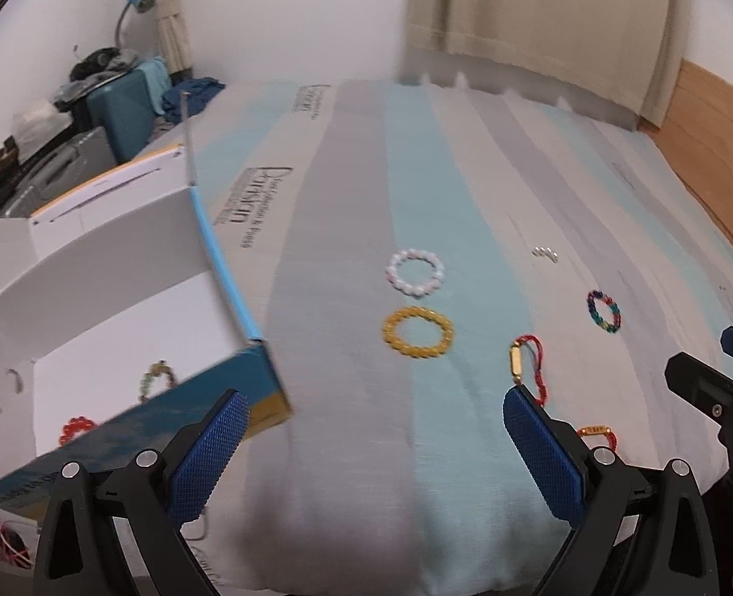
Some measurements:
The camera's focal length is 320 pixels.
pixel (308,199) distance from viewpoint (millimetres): 486
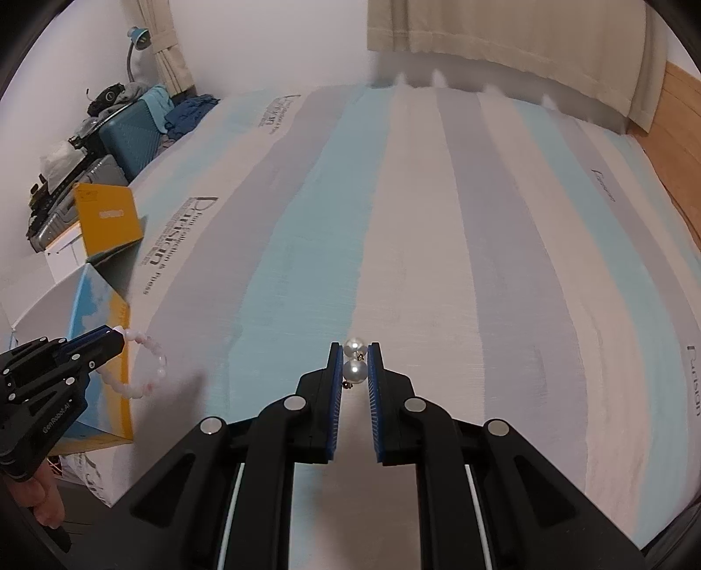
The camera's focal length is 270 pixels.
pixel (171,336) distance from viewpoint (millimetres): 300
